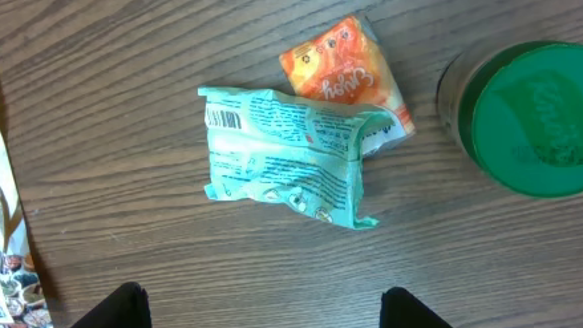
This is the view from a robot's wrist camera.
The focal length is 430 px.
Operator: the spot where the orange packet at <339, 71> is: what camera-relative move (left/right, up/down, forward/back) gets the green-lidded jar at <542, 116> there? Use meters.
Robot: 0.075 m to the left / 0.030 m up / 0.063 m forward.
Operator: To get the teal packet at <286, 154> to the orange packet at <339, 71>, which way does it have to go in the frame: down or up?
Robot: Up.
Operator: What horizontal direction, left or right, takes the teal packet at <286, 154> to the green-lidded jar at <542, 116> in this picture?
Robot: Right.
